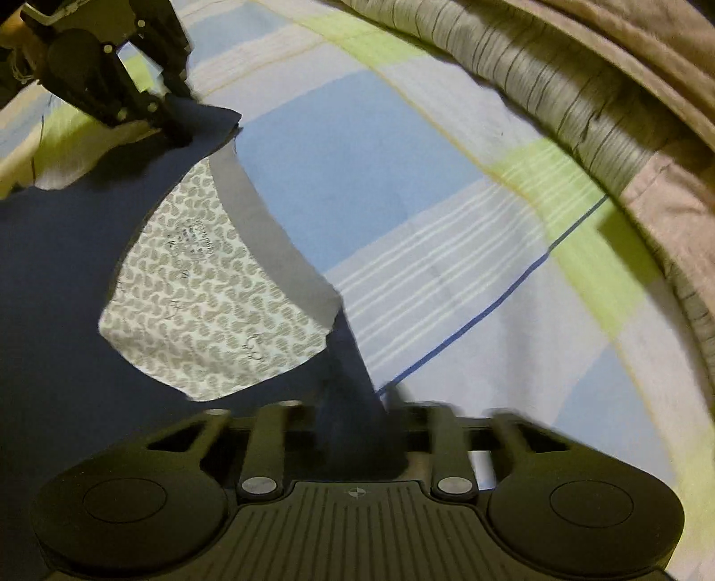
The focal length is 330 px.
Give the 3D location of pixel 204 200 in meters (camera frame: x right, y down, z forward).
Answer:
(-0.107, -0.075, 0.201)

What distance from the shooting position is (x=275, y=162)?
205 millimetres

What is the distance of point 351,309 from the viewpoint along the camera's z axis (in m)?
0.17

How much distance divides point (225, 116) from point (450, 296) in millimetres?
217

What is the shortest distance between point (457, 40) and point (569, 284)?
205 mm

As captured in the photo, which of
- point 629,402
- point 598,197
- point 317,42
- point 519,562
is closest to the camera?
point 519,562

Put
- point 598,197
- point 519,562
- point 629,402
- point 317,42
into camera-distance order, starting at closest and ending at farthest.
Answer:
1. point 519,562
2. point 629,402
3. point 598,197
4. point 317,42

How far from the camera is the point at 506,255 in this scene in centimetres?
16.9

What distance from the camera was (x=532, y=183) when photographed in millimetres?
183

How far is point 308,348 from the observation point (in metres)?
0.16

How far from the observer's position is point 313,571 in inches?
1.39

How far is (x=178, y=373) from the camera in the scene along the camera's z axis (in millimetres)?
156

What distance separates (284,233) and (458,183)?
0.361ft

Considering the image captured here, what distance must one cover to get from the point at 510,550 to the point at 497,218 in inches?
6.92

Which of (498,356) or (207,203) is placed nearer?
(498,356)

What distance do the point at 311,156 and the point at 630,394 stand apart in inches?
9.82

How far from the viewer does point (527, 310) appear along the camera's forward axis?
15.7 centimetres

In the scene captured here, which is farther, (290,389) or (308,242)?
(308,242)

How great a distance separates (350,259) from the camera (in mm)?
180

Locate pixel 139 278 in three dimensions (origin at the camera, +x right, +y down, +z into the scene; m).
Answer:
(-0.149, -0.021, 0.186)

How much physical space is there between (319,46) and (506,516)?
13.78 inches

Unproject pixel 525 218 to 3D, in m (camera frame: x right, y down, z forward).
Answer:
(0.097, -0.055, 0.175)
